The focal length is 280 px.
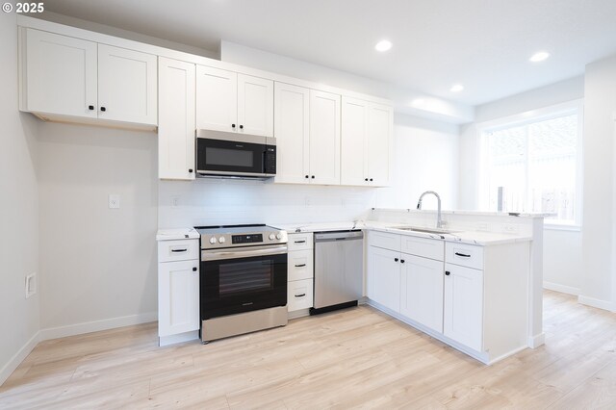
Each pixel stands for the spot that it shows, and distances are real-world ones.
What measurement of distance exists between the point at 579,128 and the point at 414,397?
4.22 metres

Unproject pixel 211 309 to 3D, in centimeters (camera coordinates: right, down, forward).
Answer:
(-85, 91, 246)

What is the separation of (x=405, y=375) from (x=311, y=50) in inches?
128

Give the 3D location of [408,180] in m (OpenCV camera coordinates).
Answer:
(1.67, -0.41, 4.66)

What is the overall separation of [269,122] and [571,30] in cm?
311

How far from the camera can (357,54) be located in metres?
3.24

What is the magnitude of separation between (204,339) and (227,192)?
4.79ft

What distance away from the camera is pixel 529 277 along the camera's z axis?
7.75 feet

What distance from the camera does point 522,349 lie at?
2340 mm

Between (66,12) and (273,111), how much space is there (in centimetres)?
200

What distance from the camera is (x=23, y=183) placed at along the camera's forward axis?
86.8 inches

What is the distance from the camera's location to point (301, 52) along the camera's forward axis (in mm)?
3213

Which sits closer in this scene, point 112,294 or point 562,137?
point 112,294

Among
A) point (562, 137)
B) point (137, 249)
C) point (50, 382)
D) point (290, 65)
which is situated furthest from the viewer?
point (562, 137)

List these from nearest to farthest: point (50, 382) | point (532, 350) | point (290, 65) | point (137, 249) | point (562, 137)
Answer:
point (50, 382) < point (532, 350) < point (137, 249) < point (290, 65) < point (562, 137)

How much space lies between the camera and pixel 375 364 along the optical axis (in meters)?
2.14

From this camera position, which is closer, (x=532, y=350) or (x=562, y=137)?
(x=532, y=350)

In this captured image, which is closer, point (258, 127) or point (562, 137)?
point (258, 127)

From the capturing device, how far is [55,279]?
8.29ft

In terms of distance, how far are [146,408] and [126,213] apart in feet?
5.84

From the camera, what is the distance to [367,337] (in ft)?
8.41

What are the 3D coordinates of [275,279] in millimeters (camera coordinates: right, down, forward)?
(-314, 727, 2736)

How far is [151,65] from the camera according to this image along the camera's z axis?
250 centimetres
